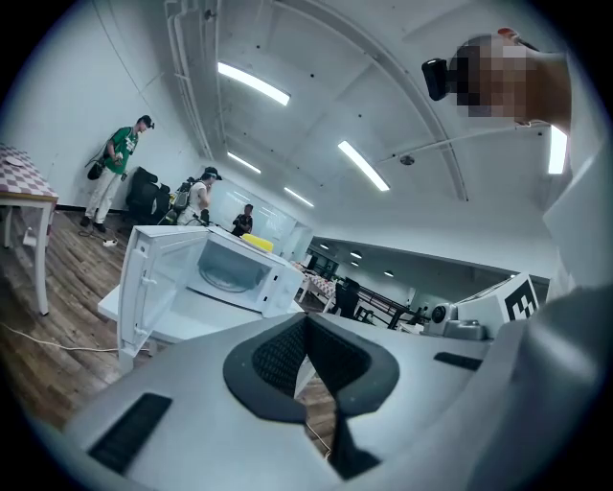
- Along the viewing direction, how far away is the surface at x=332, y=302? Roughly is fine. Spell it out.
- Two hundred eighty-nine centimetres
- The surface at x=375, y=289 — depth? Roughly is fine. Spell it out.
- Six hundred thirty-one centimetres
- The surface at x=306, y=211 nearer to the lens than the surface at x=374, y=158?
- No
